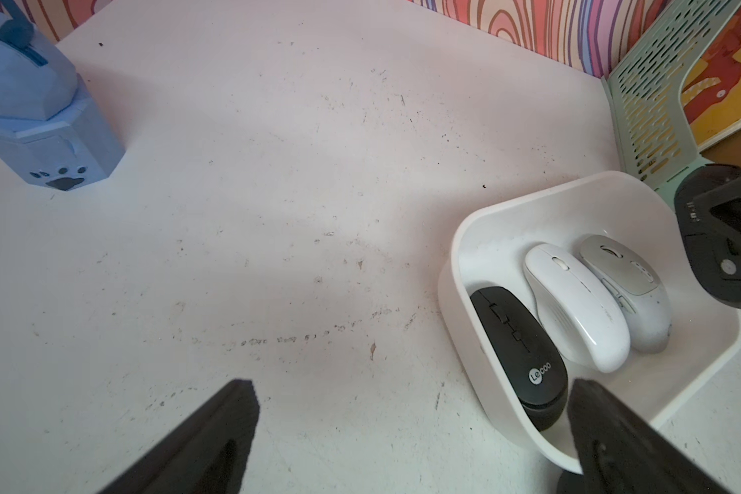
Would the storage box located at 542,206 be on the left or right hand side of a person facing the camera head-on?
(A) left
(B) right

(A)

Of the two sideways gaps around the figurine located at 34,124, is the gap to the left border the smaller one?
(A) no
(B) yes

(B)

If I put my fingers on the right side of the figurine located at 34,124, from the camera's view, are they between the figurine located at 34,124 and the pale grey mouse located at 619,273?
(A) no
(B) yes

(B)

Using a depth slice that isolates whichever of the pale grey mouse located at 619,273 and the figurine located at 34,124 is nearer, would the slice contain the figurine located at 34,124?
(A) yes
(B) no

(A)

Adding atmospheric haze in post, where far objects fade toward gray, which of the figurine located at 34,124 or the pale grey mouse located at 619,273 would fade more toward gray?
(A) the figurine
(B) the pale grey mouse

(B)

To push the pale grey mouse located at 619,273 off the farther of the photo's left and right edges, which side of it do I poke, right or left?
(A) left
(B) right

(B)

